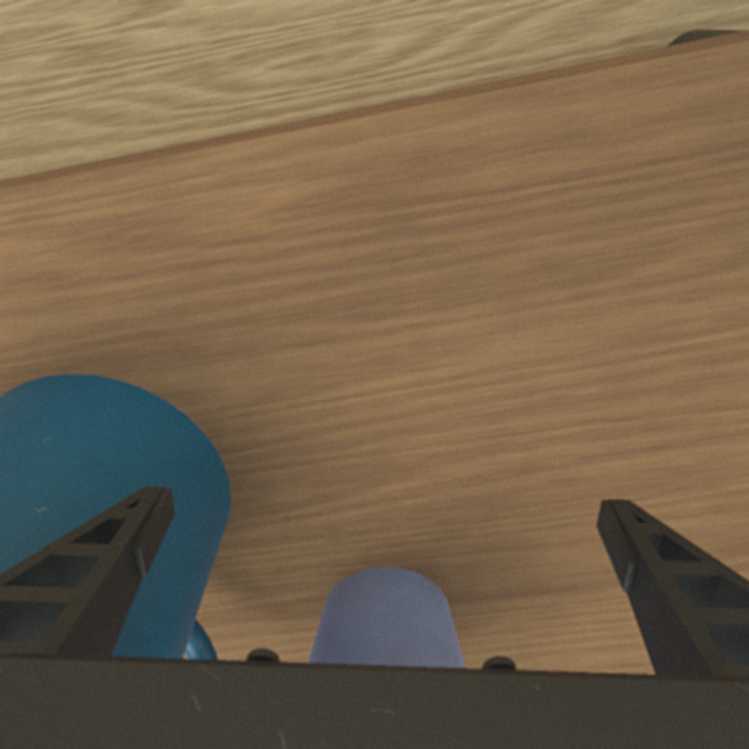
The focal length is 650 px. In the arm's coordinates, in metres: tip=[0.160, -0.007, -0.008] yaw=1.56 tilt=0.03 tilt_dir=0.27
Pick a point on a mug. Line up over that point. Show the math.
Mug: pixel (98, 463)
Where the gripper would land: (386, 379)
Offset right in the picture ≈ -0.079 m
Offset up in the picture ≈ -0.006 m
Picture right, in the arm's axes = (cos(yaw), sin(yaw)) = (cos(1.56), sin(1.56)) = (0.011, 1.000)
Picture up, in the arm's axes = (-sin(yaw), cos(yaw)) = (-1.000, 0.011)
Move = offset right × picture right + offset up × picture up = -0.079 × (0.011, 1.000) + (-0.006) × (-1.000, 0.011) = (0.005, -0.079) m
New position = tip + move = (0.160, -0.007) + (0.005, -0.079) = (0.165, -0.086) m
Length of the move = √(0.005² + (-0.079)²) = 0.079 m
Lined up before moving (within 0.02 m)? 0.079 ≥ 0.02, so no
